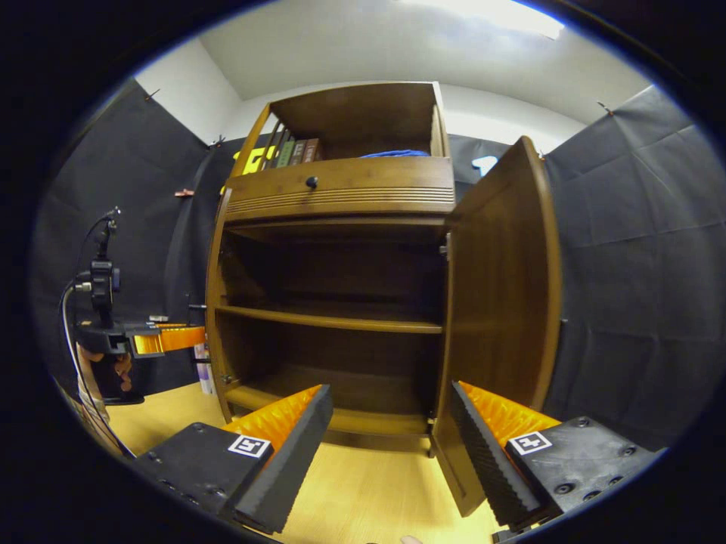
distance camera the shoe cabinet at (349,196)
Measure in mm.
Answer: 330 mm
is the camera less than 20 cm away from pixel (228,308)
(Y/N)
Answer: N
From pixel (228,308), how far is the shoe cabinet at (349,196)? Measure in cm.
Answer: 30.5 cm
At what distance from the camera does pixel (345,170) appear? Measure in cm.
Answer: 34.1 cm
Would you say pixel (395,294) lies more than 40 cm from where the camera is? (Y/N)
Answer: Y
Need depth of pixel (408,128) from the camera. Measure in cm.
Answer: 49.6 cm
